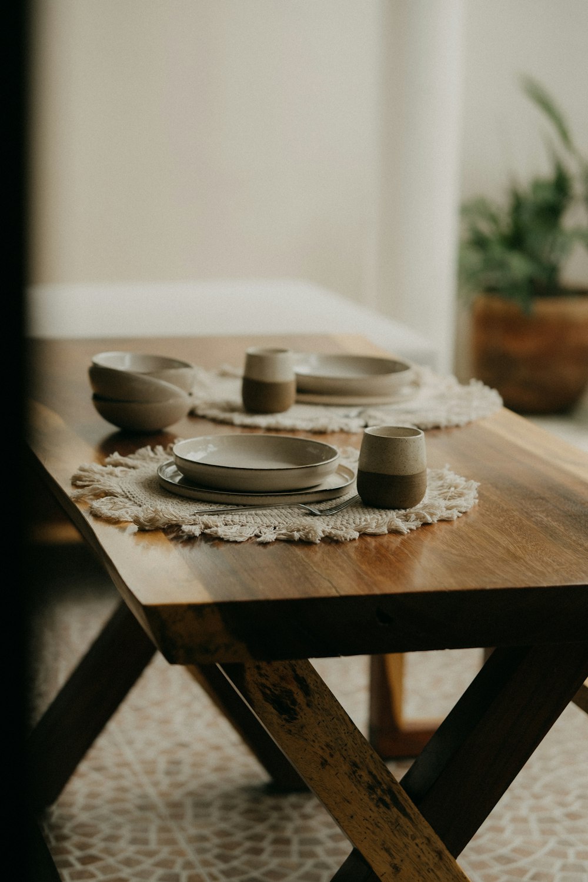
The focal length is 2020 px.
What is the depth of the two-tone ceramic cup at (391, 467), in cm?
239.1
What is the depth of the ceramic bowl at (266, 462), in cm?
252.4
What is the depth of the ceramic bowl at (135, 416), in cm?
277.1
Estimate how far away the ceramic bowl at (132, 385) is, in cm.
275.8
